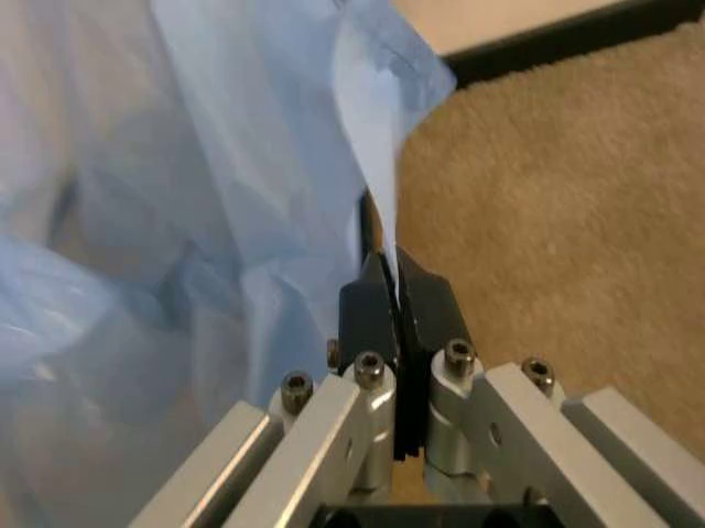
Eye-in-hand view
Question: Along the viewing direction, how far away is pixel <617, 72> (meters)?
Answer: about 0.476 m

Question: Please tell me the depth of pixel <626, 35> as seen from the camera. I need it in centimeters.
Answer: about 47.8 cm

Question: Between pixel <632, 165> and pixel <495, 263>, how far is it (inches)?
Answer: about 7.6 in

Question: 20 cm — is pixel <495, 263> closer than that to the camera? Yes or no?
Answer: no

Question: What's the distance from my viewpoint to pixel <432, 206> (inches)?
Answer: about 18.9 in

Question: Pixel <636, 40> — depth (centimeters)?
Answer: about 48.3 cm

